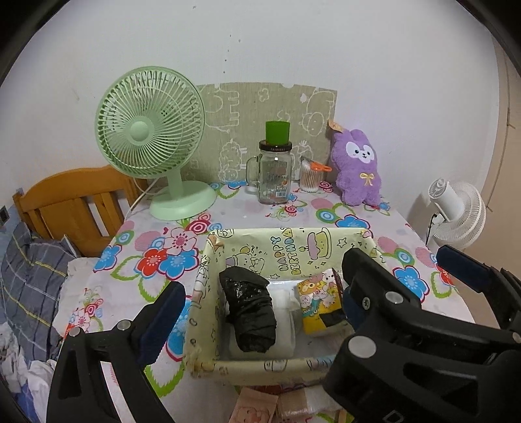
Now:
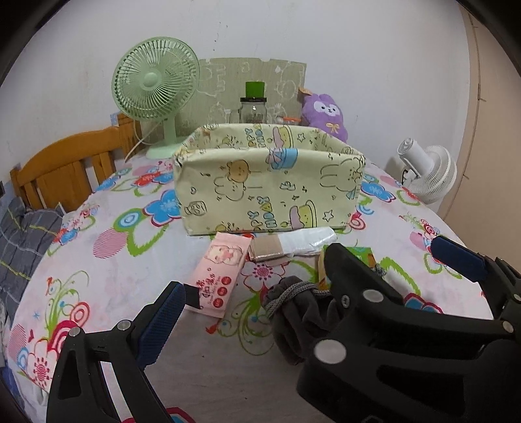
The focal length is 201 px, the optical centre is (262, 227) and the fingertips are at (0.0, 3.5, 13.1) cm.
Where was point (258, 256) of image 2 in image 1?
[284, 413]
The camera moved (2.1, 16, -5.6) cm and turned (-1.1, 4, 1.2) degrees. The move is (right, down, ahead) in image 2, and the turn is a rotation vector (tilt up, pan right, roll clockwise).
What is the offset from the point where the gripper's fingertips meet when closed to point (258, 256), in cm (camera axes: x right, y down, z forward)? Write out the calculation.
Same point in image 1: (284, 413)
Lens distortion: too large to triangulate
Depth by eye ≈ 19.4 cm
Right of the camera = (x - centre x) × depth / focal length = (258 - 262) × 19.4 / 201 = -0.4 cm
Down from the camera = (y - centre y) × depth / focal length = (256 - 227) × 19.4 / 201 = 2.8 cm
From the fingertips = (right, down, depth) - fingertips = (-0.4, 2.8, 19.4) - (0.0, 3.5, 13.1) = (-0.4, -0.7, 6.3) cm
Would closing now pinch that exact spot? no
